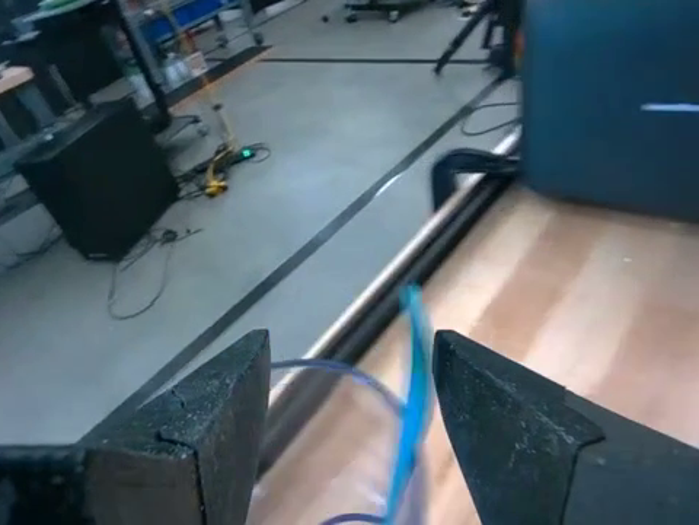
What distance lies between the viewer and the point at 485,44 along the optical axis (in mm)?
2924

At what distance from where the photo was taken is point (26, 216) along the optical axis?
9.418 feet

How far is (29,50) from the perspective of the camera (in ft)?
8.103

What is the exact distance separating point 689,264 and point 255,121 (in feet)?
10.149

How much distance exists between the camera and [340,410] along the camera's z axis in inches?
12.50

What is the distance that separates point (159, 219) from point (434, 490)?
7.993ft

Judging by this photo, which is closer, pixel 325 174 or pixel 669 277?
pixel 669 277

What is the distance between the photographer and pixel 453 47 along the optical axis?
114.57 inches

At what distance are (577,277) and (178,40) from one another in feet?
12.208

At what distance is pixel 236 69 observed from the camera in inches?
167.18

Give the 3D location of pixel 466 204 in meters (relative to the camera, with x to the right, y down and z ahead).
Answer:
(0.104, -0.052, 0.434)

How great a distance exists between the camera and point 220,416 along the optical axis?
0.214ft

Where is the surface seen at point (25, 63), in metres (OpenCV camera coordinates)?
(-1.796, -1.104, 2.455)

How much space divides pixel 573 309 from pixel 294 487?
220 mm

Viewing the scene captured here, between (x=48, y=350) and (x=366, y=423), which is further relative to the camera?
(x=48, y=350)

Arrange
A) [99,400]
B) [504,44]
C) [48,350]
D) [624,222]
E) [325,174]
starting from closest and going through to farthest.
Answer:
[624,222], [99,400], [48,350], [325,174], [504,44]

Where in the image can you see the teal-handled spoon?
(412,382)

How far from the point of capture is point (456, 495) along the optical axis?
0.852 ft
